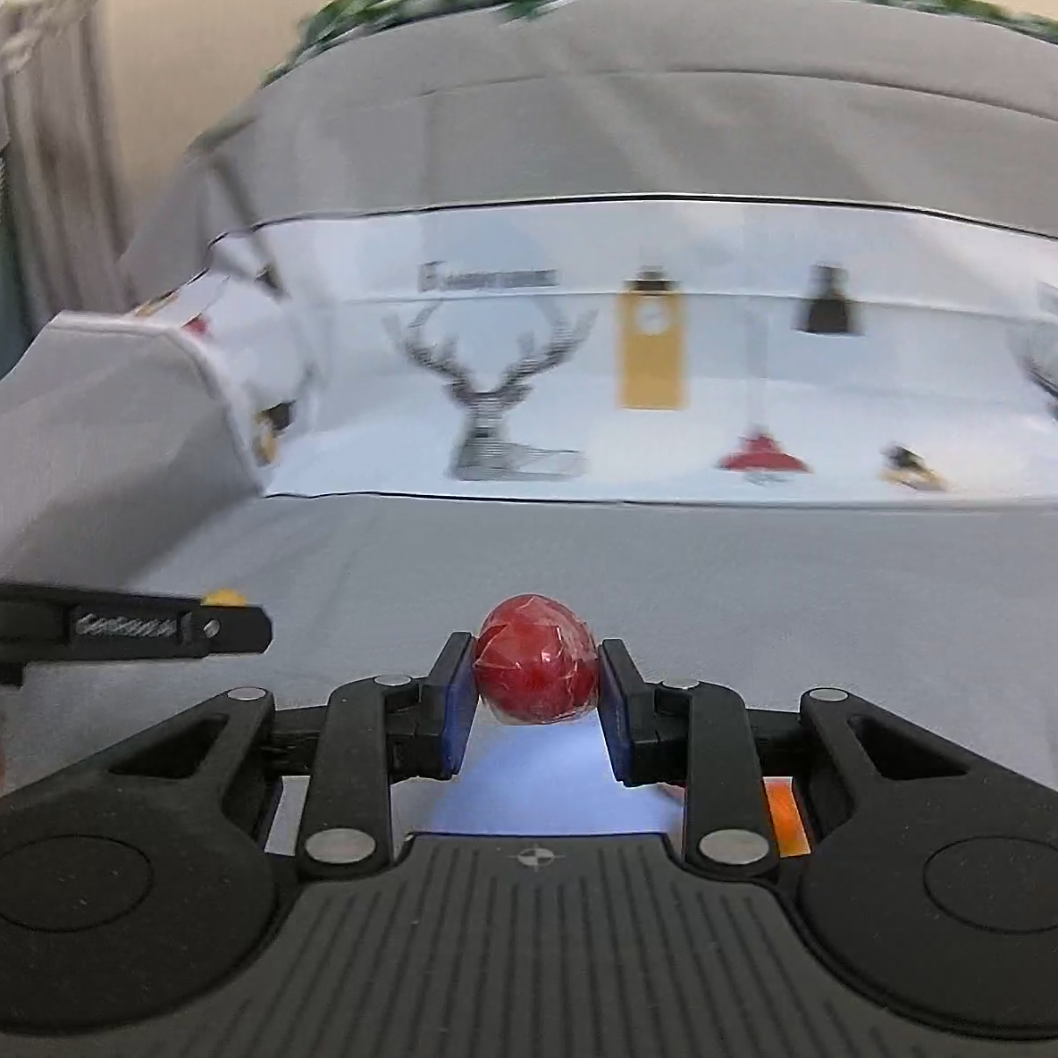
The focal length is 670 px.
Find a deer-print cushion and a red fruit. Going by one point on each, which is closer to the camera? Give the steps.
Deer-print cushion: at (635, 362), depth ≈ 61.4 cm
Red fruit: at (537, 659), depth ≈ 13.3 cm
Depths: 13.3 < 61.4
Closer: red fruit
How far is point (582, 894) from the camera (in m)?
0.051
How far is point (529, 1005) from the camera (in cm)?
3.8
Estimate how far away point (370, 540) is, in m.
0.519
